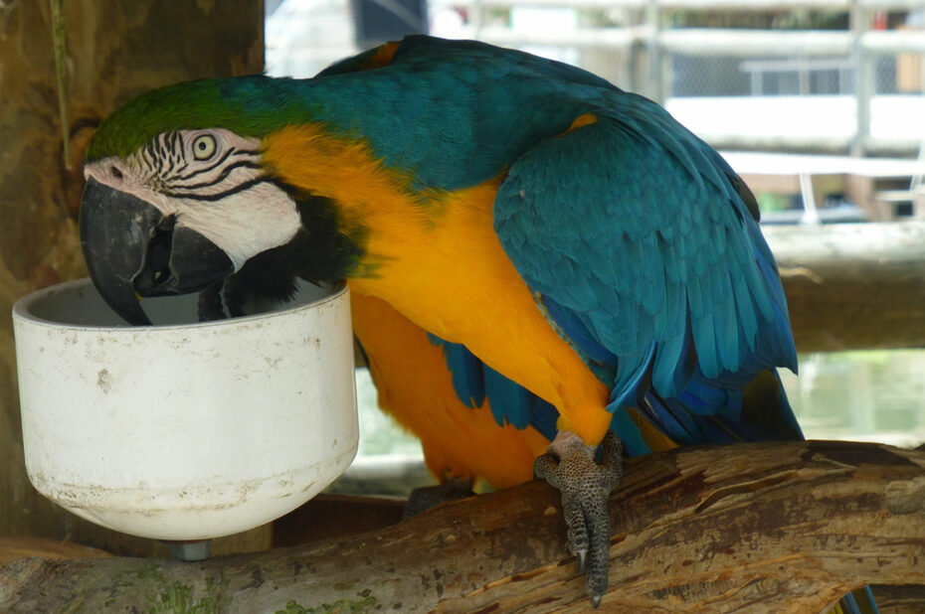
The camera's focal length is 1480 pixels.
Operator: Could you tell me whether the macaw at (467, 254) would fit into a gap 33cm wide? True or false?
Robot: true
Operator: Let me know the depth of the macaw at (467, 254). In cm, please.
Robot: 78.0cm from the camera.
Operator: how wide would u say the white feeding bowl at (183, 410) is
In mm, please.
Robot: About 157mm across.
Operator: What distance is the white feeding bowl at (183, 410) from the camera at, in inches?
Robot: 26.9in.
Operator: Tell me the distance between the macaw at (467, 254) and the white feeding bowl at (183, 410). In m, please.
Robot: Estimated: 0.180m.
